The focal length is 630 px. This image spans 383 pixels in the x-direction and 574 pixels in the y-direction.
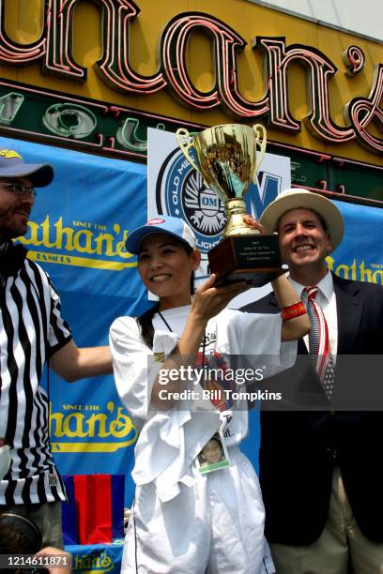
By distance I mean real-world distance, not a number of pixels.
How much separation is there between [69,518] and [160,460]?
1.58 metres

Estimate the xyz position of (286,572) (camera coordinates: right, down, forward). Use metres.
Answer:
(0.33, 1.00, 2.21)

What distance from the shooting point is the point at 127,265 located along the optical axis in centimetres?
405

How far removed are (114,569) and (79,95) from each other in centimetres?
336

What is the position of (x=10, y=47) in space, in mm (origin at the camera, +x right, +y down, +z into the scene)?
(-1306, -1733, 4574)

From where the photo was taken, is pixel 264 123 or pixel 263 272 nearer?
pixel 263 272

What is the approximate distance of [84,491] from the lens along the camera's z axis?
324 centimetres

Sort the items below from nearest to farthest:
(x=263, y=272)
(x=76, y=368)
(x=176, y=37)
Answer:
1. (x=263, y=272)
2. (x=76, y=368)
3. (x=176, y=37)

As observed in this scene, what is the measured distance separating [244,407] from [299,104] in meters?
4.48

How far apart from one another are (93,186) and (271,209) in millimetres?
1788

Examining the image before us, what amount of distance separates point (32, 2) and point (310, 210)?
3381 millimetres

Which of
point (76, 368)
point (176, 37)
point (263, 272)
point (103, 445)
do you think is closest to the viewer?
point (263, 272)

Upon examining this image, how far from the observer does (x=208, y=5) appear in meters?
5.59

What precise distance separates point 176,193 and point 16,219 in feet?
7.49

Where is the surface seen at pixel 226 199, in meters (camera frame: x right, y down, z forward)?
(0.13, -0.31, 2.25)

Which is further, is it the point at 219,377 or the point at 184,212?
the point at 184,212

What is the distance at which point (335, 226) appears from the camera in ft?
8.36

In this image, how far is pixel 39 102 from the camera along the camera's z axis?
184 inches

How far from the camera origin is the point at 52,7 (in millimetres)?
4781

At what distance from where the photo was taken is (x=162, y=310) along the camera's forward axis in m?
2.11

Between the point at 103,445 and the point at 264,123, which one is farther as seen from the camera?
the point at 264,123

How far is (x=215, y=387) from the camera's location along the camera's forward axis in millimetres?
1961

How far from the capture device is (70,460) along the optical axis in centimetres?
368
